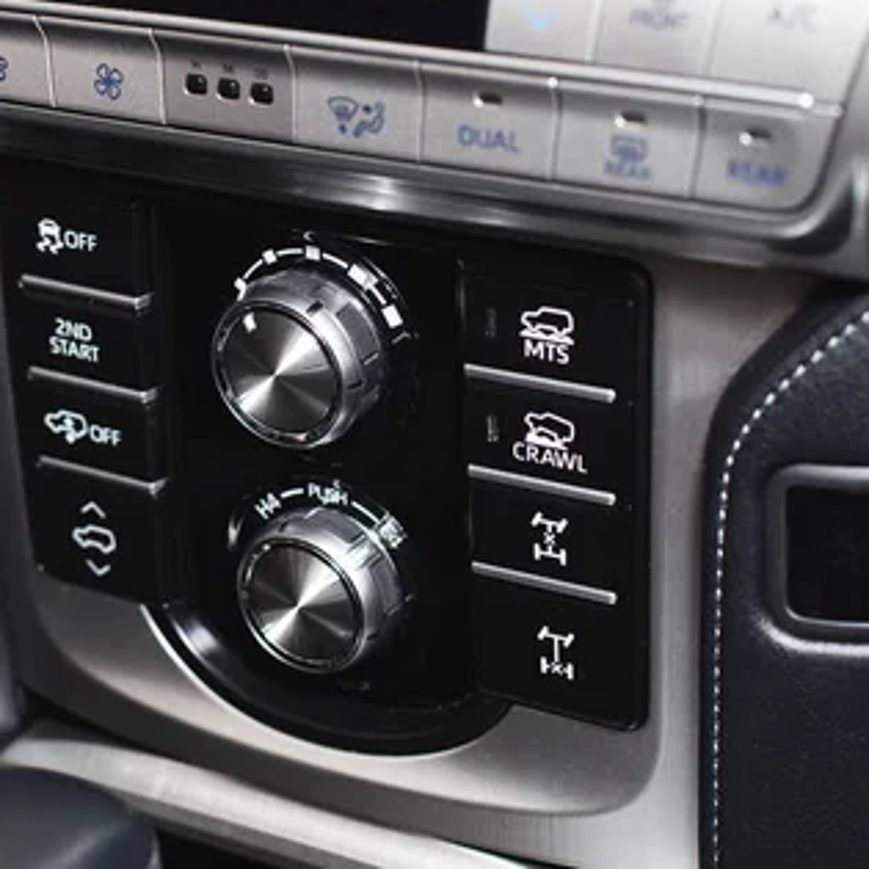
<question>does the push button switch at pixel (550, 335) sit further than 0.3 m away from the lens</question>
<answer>yes</answer>
